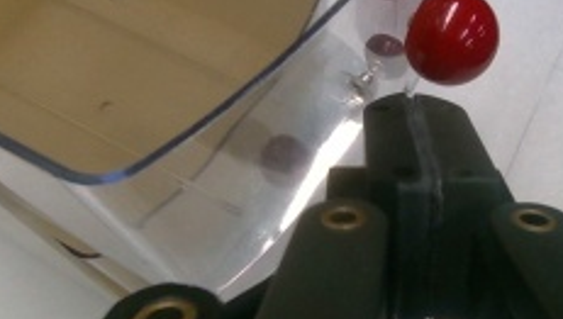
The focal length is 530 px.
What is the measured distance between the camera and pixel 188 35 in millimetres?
257

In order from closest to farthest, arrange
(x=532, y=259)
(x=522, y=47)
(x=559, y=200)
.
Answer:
(x=532, y=259) < (x=559, y=200) < (x=522, y=47)

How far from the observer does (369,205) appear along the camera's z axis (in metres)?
0.09

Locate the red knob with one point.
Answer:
(452,35)

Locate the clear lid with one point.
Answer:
(259, 54)

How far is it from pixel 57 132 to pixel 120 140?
0.03m

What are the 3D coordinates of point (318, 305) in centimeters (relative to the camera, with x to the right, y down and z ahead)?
(0.5, 1.8, 6.4)

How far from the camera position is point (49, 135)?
23.8cm

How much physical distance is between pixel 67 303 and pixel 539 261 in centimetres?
19.8

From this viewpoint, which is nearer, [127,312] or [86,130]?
[127,312]

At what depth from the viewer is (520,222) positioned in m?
0.08

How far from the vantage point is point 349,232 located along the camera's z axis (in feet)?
0.26

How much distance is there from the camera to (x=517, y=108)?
244 millimetres

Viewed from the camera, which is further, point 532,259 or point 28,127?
point 28,127

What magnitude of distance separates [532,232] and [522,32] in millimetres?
229

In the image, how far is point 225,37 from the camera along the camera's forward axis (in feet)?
0.84

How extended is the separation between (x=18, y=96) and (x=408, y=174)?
20.9cm

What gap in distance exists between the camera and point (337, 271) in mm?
70

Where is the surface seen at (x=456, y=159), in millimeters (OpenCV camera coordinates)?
(32, 0, 94)
